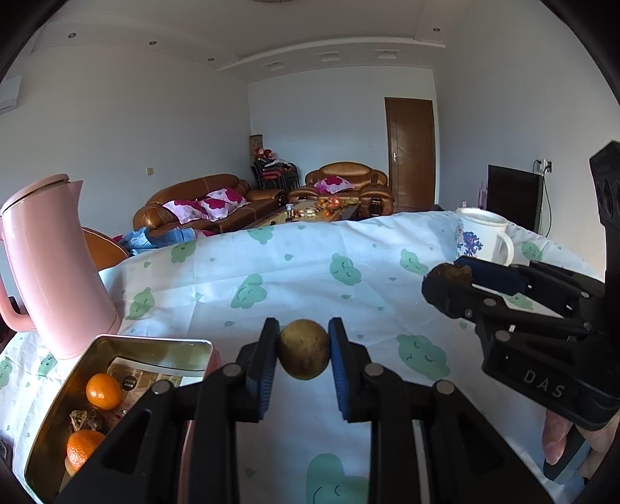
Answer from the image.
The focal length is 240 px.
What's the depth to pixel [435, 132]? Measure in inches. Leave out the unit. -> 127.5
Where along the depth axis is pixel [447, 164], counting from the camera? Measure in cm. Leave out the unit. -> 311.5
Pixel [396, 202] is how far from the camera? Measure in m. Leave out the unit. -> 3.978
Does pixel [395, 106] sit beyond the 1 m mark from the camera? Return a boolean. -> True
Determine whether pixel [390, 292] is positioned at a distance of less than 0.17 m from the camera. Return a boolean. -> False
